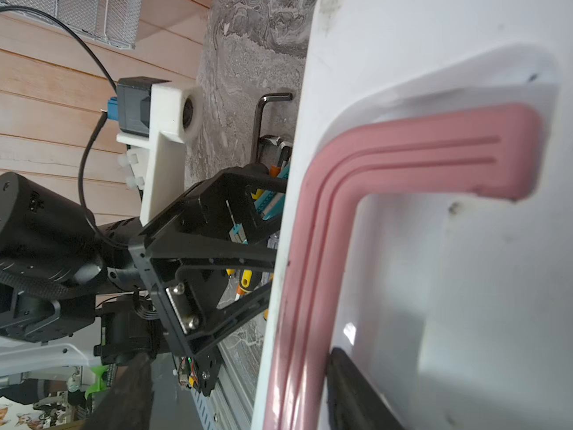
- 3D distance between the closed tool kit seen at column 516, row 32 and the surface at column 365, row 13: 4.1 centimeters.
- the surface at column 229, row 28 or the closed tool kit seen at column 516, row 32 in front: The closed tool kit seen at column 516, row 32.
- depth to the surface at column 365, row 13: 9.4 centimeters.
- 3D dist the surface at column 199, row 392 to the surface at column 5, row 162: 54.0 centimeters.
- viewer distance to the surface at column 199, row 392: 44.0 centimeters.
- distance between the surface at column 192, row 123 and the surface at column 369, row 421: 16.6 centimeters.
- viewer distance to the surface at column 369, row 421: 7.2 centimeters.
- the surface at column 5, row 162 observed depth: 48.1 centimeters.
